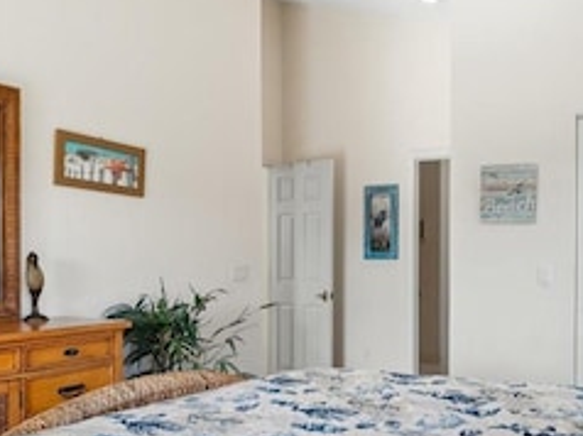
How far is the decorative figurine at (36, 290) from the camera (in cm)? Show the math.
Endpoints: (33, 251), (36, 320)
Physical size ≈ 31.0 cm
Apparent size = √((36 - 33)² + (320 - 251)²) = 69 px
Focal length ≈ 720 px
Depth = focal length · physical size / apparent size = 720 · 31.0 / 69 = 323.5 cm
